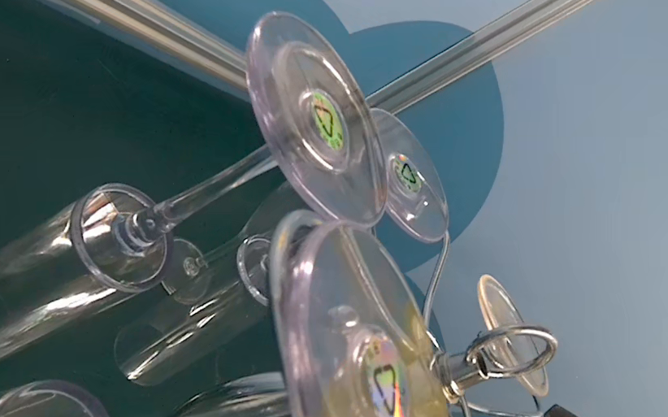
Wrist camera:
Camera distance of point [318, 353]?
10.0 cm
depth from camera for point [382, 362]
11.9 cm
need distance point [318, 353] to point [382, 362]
2.4 cm
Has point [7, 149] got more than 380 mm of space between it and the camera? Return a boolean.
True
